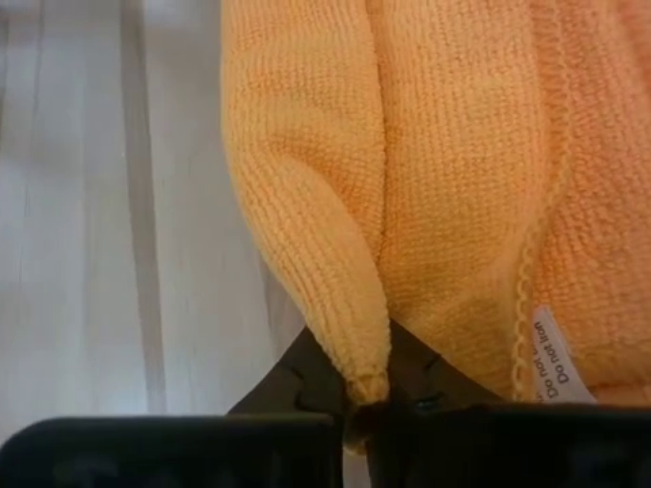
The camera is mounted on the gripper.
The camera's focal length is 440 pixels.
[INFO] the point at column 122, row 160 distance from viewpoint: 0.181 meters
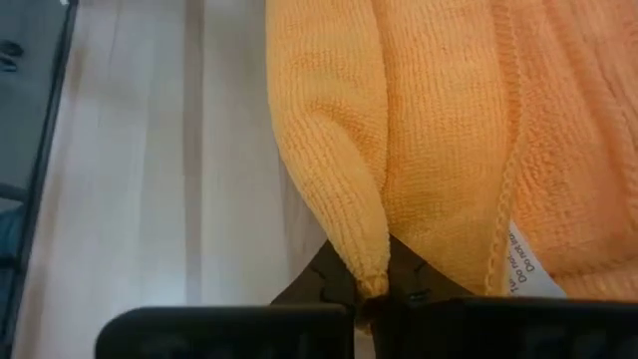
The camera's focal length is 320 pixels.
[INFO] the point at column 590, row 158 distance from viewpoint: 0.085 meters
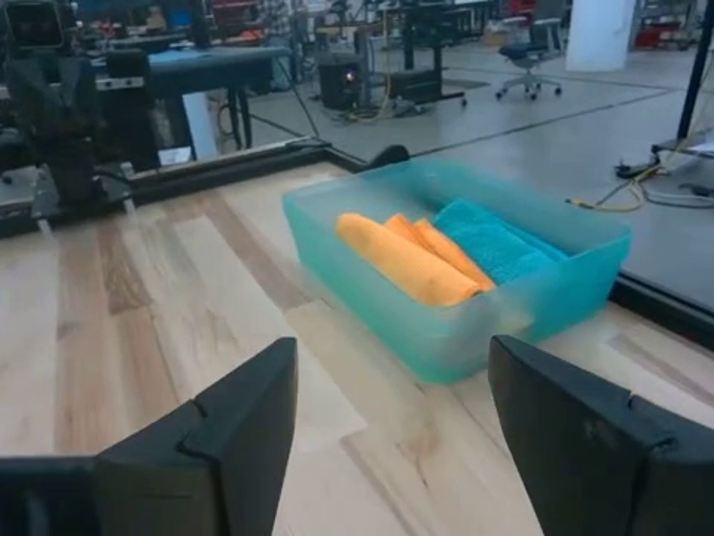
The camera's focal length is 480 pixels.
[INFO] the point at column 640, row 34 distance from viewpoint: 4.856 meters
